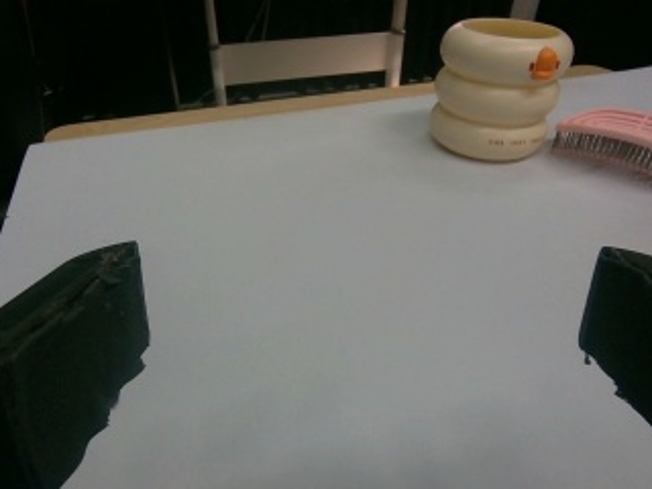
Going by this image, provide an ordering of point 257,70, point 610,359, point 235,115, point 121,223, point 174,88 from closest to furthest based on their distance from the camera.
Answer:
point 610,359
point 121,223
point 235,115
point 174,88
point 257,70

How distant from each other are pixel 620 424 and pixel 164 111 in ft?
5.755

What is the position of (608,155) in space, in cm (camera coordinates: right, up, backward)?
(24.2, 7.6, -37.9)

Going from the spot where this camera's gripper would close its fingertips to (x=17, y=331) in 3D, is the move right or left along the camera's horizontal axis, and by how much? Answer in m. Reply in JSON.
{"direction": "left", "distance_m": 0.049}

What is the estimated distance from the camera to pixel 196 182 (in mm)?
346

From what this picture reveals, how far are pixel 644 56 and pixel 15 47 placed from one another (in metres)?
1.650

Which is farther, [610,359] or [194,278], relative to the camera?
[194,278]

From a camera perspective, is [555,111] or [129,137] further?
[555,111]

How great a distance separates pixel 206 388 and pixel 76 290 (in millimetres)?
143

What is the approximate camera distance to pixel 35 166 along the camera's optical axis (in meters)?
0.363

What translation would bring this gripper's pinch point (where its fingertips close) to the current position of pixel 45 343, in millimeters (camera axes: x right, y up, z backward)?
(-46, -6, 55)

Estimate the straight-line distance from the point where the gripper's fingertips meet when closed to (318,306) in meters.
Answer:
0.130

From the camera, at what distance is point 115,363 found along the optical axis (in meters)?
0.075

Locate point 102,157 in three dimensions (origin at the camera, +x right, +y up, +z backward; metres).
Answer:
(-0.191, 0.074, -0.376)

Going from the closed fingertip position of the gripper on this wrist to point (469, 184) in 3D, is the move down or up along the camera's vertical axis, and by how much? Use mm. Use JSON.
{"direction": "up", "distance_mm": 55}

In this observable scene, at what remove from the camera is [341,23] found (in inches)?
76.39

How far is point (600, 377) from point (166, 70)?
5.437 ft

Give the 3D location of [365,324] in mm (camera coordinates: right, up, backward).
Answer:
(21, -42, -231)

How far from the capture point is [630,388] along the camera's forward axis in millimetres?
79

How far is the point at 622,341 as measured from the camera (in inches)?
3.14

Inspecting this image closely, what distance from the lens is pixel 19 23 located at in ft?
3.610

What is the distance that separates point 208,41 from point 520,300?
1641 millimetres

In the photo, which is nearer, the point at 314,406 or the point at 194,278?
the point at 314,406

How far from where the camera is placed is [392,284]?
256 millimetres

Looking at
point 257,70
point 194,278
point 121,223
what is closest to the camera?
point 194,278

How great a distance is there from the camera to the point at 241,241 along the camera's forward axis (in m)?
0.286

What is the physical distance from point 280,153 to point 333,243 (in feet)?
0.447
